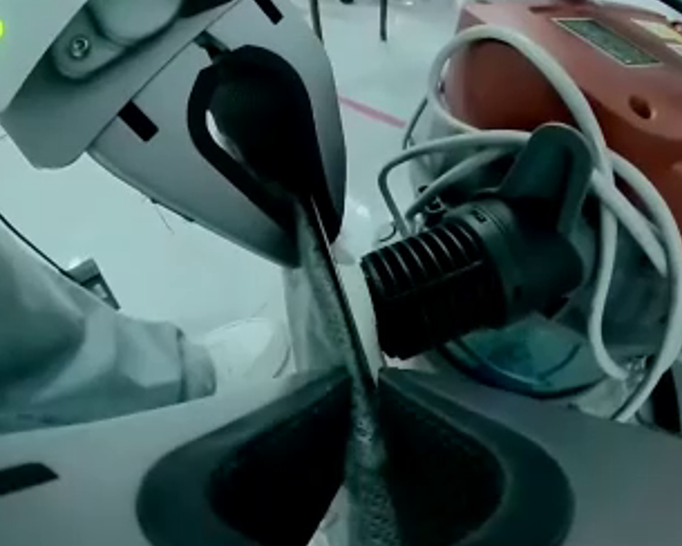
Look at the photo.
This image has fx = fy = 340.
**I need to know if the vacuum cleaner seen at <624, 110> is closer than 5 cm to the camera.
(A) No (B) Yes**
(A) No

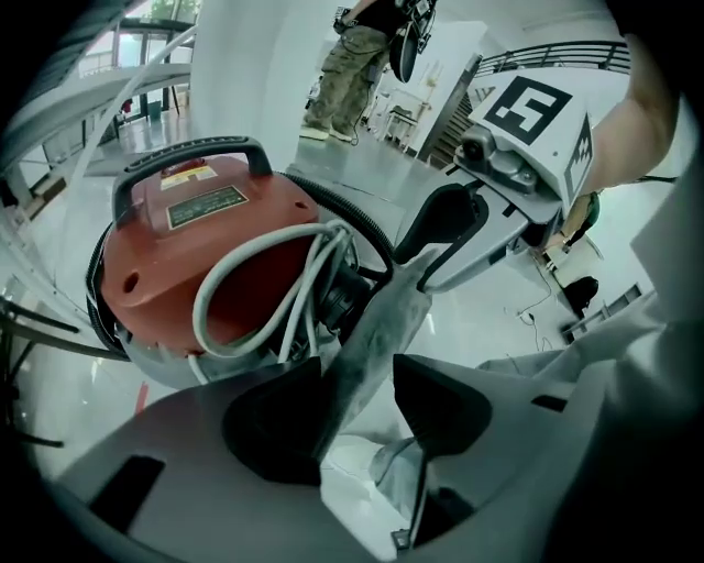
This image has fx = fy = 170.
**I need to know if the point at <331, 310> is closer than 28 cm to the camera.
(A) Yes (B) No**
(A) Yes

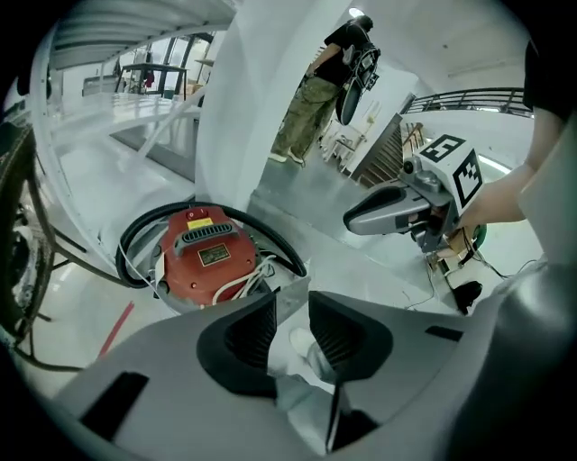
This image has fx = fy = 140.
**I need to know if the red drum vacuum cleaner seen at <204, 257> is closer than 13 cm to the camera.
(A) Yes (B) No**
(B) No

